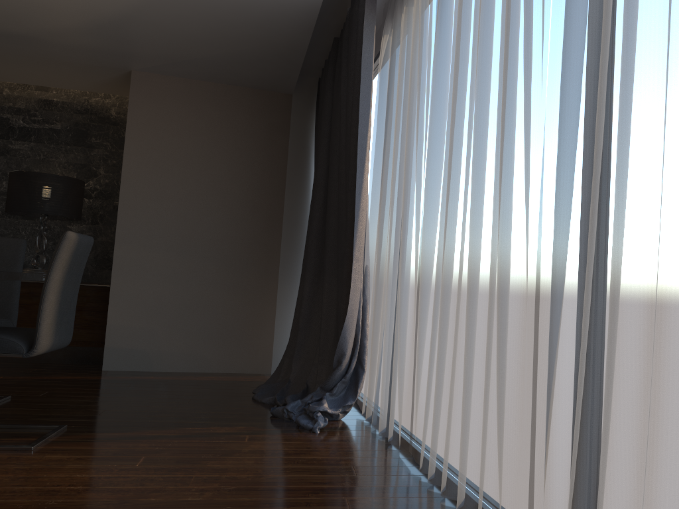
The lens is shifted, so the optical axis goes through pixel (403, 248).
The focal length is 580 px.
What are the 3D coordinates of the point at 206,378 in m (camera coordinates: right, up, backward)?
(-1.58, -1.04, -4.67)

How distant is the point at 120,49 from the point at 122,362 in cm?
248

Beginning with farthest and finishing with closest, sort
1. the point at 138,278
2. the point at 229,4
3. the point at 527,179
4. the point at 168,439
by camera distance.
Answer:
the point at 138,278 > the point at 229,4 > the point at 168,439 > the point at 527,179

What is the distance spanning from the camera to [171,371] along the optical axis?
486 cm

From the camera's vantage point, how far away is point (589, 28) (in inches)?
61.5

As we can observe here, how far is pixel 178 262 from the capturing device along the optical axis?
492 centimetres

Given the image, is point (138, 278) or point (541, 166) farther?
point (138, 278)

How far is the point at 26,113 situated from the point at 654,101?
607cm

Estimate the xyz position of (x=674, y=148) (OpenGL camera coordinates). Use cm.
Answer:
(57, 21, -123)

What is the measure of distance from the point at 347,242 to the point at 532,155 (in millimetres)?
1890

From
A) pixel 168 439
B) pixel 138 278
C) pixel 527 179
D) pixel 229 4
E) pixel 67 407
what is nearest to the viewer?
pixel 527 179

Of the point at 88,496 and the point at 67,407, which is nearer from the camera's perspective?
the point at 88,496

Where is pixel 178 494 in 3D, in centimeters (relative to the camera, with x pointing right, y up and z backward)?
(-82, -89, -211)

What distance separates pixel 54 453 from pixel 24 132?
426 centimetres

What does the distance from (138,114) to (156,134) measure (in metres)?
0.21

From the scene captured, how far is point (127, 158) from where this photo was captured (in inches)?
191

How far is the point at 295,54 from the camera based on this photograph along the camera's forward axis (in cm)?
436

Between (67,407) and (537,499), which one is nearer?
(537,499)

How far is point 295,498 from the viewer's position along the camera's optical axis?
2146 mm

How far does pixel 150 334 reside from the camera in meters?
4.84

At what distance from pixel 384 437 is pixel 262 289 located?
7.81 feet

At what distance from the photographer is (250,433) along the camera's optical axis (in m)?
3.04

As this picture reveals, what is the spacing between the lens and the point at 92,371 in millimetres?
4642
